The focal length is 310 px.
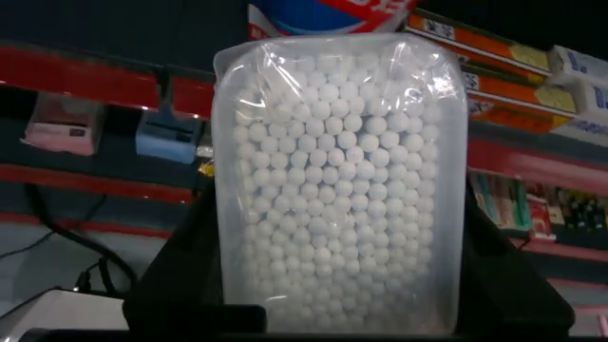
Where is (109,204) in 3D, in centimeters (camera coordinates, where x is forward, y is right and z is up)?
(101.2, -62.3, -10.5)

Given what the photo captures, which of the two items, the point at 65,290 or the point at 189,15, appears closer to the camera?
the point at 189,15

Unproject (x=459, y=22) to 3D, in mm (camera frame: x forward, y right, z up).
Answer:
(344, 175, 167)

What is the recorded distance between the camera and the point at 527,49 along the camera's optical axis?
36.0 cm

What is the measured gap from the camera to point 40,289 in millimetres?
1005

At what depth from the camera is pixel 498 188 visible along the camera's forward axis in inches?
33.13

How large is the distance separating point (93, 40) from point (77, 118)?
1.471ft

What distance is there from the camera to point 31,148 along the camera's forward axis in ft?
2.07

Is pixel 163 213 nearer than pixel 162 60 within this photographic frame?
No

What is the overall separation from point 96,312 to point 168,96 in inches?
32.33

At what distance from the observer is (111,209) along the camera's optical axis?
1011 millimetres

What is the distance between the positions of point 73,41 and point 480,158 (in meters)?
0.44

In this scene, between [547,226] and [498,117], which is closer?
[498,117]

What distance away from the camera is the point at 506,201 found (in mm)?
838

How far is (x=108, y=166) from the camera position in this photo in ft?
2.15

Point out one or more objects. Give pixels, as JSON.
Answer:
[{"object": "cotton swab box", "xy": [340, 180]}]

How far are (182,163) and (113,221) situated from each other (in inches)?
19.64

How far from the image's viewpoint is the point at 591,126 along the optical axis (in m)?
0.36
